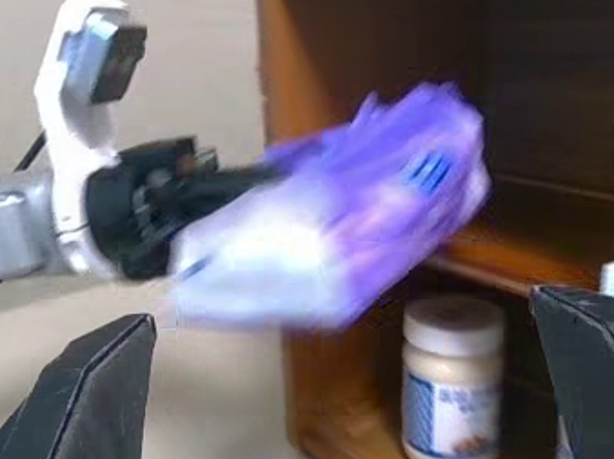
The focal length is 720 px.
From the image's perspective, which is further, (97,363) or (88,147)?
(88,147)

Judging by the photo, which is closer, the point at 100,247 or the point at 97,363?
the point at 97,363

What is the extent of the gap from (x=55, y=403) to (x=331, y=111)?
36.8cm

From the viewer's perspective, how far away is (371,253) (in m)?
0.273

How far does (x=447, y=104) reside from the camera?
317 mm

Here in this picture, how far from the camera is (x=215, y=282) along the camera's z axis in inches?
10.98

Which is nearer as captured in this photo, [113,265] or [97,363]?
[97,363]

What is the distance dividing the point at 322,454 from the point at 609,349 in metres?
0.375

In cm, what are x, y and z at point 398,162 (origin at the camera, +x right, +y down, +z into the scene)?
(3.6, -2.6, 28.9)

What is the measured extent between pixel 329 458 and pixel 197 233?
0.202m

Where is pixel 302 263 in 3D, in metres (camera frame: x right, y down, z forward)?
(-0.002, 0.013, 0.266)

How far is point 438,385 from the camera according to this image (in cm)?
39.4

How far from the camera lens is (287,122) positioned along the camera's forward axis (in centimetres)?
41.0

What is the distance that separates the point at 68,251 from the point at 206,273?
3.66 inches

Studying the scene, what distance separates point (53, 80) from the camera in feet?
1.079

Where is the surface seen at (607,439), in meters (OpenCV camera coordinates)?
(0.036, 0.025, 0.085)

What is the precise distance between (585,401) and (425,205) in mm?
194

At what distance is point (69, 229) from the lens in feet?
1.081

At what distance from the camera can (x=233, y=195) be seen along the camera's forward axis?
0.308 m

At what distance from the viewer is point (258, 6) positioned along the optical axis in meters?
0.394

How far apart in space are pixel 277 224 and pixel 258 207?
0.016 meters
